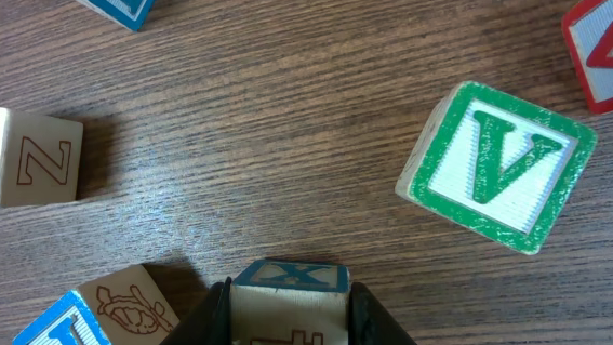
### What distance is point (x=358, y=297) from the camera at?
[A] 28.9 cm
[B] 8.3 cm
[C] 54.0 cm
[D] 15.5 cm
B

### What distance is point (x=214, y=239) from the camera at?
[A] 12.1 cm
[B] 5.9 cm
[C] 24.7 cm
A

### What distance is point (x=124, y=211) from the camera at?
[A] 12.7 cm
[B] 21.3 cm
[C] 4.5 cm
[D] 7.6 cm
A

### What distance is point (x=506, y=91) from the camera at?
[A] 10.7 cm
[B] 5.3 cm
A

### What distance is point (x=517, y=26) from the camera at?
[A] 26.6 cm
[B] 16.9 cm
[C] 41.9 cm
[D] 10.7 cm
D

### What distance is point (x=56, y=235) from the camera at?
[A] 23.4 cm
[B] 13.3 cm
B

